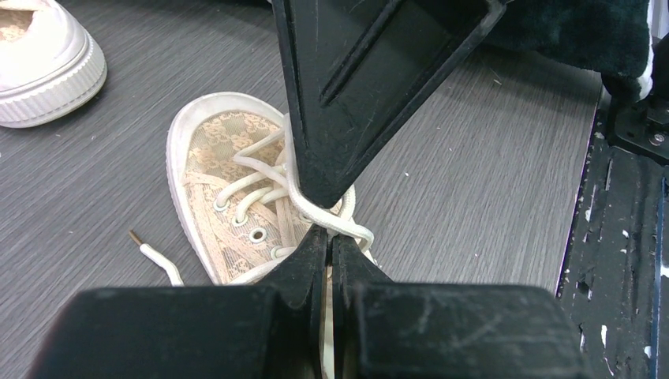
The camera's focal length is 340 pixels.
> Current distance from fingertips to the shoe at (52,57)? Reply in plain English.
23cm.
